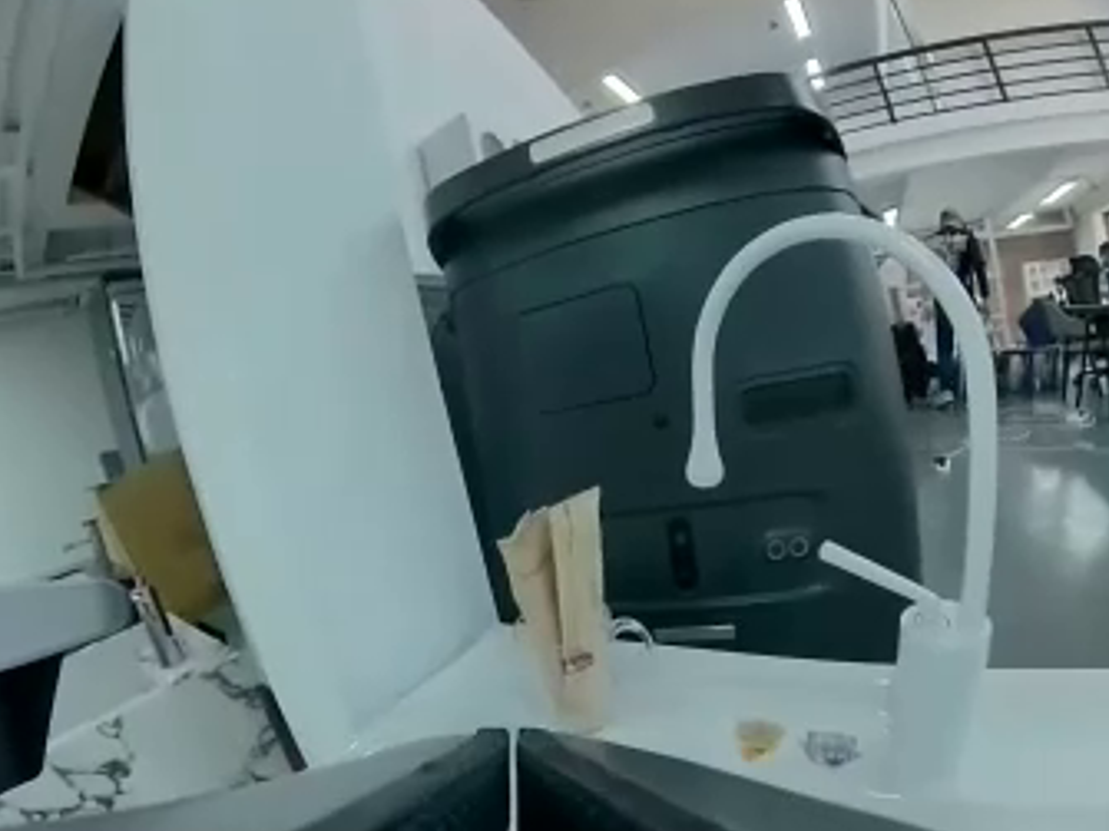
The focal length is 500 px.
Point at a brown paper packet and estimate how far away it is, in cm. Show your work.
Position in the image: (567, 597)
Endpoints: (520, 616), (606, 608)
Size in pixels = √((606 - 520)² + (616 - 608)²) = 86 px
True size ≈ 6.5 cm
Depth = focal length × true size / size in pixels = 500 × 6.5 / 86 = 37.8 cm
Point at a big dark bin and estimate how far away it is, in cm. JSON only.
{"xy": [653, 382], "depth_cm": 52.1}
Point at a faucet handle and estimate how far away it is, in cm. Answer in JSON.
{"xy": [875, 577], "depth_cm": 25.5}
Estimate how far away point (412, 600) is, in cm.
55.2
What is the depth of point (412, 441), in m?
0.560
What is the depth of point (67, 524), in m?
2.589
